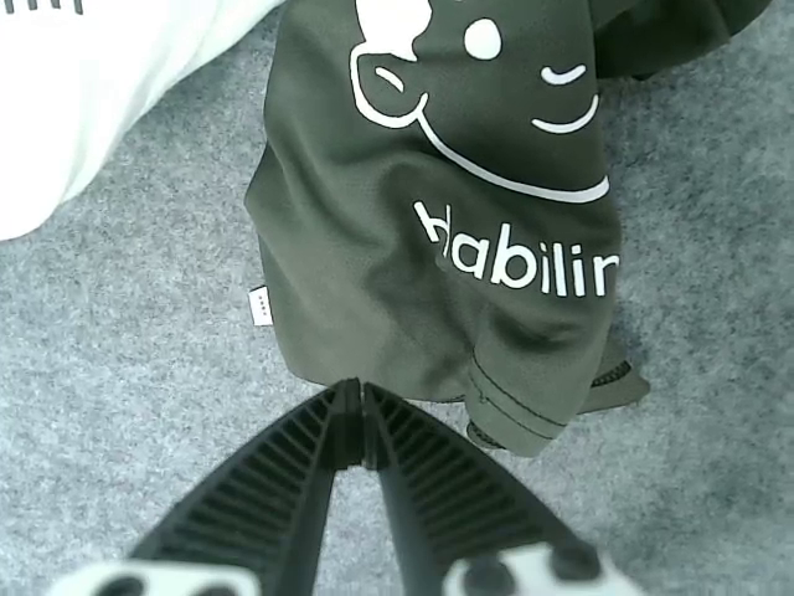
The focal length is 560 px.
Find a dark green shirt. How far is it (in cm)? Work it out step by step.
Pixel: (434, 186)
Edges: (263, 110), (618, 221)
Size in the image = √((618 - 263)² + (221 - 110)²) = 372 px
Physical size ≈ 10.4 cm
Depth = focal length · physical size / size in the image = 560 · 10.4 / 372 = 15.7 cm
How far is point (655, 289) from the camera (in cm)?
19.1
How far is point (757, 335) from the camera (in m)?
0.197
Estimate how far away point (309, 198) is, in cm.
16.2
